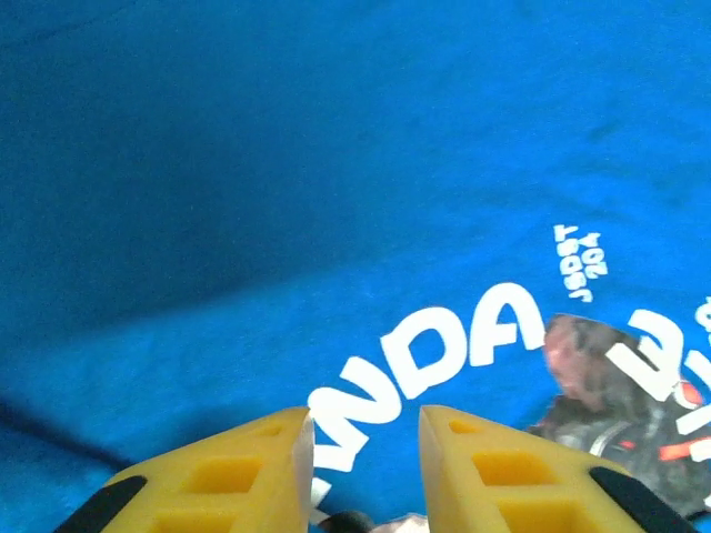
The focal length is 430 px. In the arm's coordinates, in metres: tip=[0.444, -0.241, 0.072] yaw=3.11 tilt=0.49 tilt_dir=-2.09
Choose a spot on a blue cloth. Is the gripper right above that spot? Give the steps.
Blue cloth: pixel (246, 183)
Where the gripper would land: (330, 369)
Error right in the picture ≈ -0.025 m
Error up in the picture ≈ 0.059 m
Picture right, in the arm's axes = (cos(yaw), sin(yaw)) = (cos(3.11), sin(3.11)) = (-1.000, 0.032)
Picture up, in the arm's axes = (-sin(yaw), cos(yaw)) = (-0.032, -1.000)
Move = error right × picture right + error up × picture up = -0.025 × (-1.000, 0.032) + 0.059 × (-0.032, -1.000) = (0.023, -0.060) m
Target = tip + move = (0.444, -0.241) + (0.023, -0.060) = (0.467, -0.301) m
Length of the move = √(0.023² + (-0.060)²) = 0.064 m
Lined up (within 0.02 m)? 0.064 ≥ 0.02, so no
